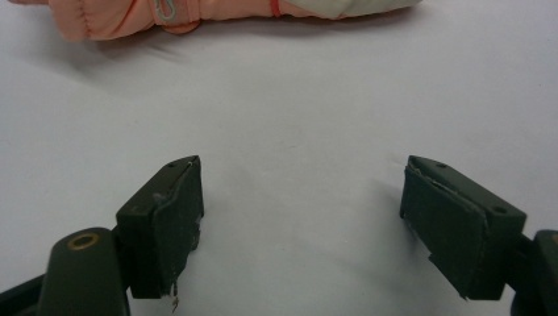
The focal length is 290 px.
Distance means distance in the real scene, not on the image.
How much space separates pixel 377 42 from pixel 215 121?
0.321 feet

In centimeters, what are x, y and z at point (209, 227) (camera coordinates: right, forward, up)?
(-2.5, 10.4, -2.5)

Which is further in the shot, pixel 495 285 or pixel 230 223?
pixel 230 223

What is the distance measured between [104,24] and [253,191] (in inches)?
4.04

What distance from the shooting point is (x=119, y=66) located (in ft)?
0.465

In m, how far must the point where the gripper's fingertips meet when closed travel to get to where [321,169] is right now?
0.010

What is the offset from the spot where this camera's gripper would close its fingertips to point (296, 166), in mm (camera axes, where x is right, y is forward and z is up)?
(-1, 4, 3)

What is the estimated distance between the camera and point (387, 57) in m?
0.149

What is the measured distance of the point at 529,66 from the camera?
0.148 metres

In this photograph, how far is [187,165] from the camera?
0.083m

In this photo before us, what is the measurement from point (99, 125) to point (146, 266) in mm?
87

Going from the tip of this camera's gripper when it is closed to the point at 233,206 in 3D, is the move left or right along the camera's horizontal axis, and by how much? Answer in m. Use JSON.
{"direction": "left", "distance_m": 0.026}

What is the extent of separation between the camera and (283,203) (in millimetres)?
109

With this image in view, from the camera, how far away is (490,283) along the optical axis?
2.45 inches

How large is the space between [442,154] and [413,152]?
1.2cm

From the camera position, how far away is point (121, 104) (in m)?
0.130

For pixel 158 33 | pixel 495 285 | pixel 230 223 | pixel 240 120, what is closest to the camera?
pixel 495 285

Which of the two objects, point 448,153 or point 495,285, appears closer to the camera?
point 495,285

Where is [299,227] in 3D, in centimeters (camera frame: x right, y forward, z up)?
(0.8, 10.4, -2.5)

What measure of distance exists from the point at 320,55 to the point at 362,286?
0.360 ft

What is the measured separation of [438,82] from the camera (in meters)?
0.141

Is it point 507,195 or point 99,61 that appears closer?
point 507,195

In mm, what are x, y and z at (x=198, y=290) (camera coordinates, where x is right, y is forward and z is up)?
(-26, 94, -44)

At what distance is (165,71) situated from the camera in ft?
0.462

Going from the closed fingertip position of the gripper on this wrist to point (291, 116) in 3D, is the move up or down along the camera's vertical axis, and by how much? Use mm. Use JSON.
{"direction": "up", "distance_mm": 25}

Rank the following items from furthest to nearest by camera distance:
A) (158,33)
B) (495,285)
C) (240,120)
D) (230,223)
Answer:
(158,33)
(240,120)
(230,223)
(495,285)

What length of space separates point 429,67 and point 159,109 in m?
0.134
